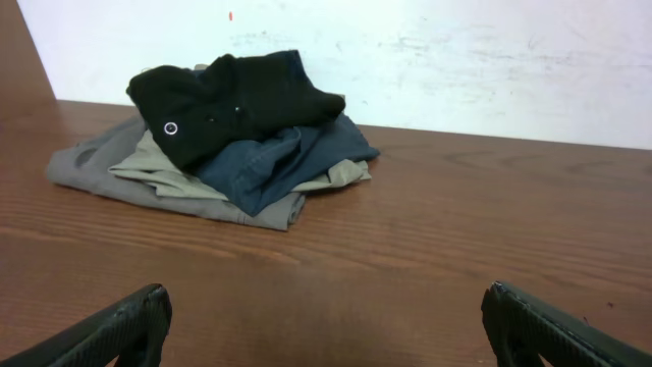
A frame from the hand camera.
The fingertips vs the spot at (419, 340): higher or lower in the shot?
higher
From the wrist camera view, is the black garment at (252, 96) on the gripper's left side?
yep
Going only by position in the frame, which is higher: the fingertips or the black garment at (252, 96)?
the black garment at (252, 96)
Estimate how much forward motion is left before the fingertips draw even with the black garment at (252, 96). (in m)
0.333 m
